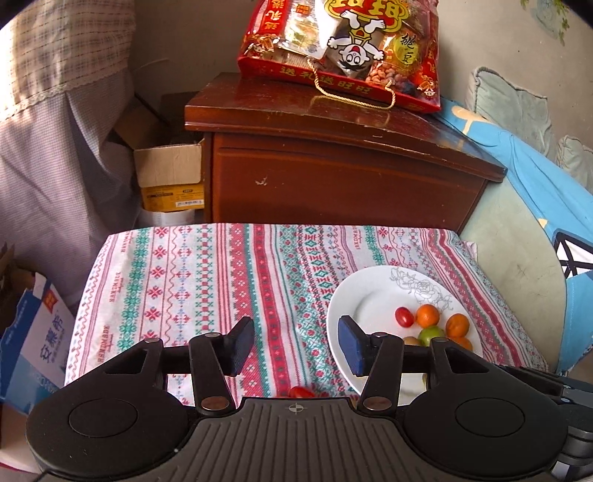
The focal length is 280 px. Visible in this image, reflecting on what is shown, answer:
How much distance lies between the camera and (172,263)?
12.20 inches

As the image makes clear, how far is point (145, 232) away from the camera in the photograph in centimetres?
31.8

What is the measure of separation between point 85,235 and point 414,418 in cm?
51.9

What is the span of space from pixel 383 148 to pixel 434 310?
20.6 cm

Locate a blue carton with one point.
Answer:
(33, 334)

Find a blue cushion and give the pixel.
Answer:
(537, 185)

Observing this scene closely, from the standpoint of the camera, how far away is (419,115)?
49.4cm

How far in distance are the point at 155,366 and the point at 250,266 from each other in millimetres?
259

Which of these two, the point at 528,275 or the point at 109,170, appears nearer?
the point at 528,275

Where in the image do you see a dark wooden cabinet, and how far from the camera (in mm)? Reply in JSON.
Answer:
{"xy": [333, 163], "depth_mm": 338}

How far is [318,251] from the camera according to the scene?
0.363m

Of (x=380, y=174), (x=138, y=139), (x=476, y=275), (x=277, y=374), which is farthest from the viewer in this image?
(x=138, y=139)

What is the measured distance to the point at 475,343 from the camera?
0.285 meters

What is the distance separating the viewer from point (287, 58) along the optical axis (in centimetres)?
40.8

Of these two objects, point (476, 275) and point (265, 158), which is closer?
point (265, 158)

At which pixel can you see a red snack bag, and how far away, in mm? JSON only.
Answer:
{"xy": [345, 48], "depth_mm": 381}

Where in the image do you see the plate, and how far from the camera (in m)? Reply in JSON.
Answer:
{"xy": [370, 296], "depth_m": 0.322}

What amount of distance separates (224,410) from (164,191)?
0.495 meters

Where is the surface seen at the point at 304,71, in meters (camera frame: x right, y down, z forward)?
(0.011, -0.333, 0.418)

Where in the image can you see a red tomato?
(301,392)

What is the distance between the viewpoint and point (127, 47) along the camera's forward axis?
13.00 inches

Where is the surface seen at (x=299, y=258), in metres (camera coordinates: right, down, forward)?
(0.002, 0.003, 0.354)

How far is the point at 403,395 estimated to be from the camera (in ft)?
0.768
